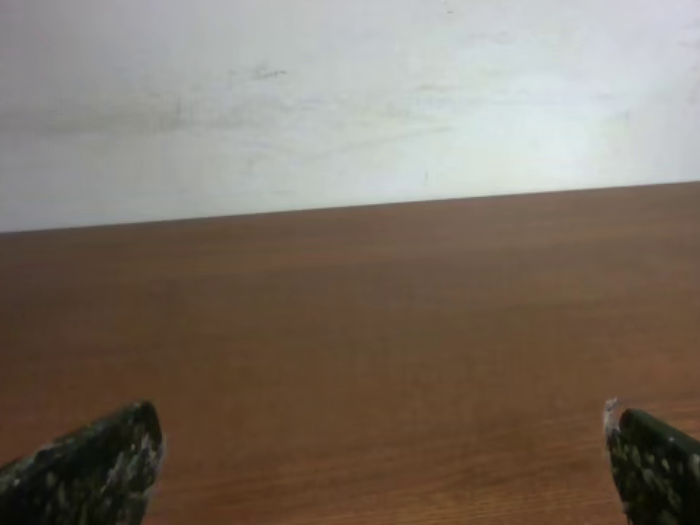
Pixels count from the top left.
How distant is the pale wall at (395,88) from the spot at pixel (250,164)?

Around 20.1 cm.

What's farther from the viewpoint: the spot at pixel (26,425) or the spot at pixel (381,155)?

The spot at pixel (381,155).

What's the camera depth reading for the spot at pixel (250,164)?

Around 60.1 cm.

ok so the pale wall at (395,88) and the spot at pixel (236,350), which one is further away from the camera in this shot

The pale wall at (395,88).

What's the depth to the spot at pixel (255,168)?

Around 60.3 cm.

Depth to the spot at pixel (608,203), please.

Around 58.5 cm.

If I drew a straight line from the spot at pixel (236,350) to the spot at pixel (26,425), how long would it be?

Around 14.2 cm.

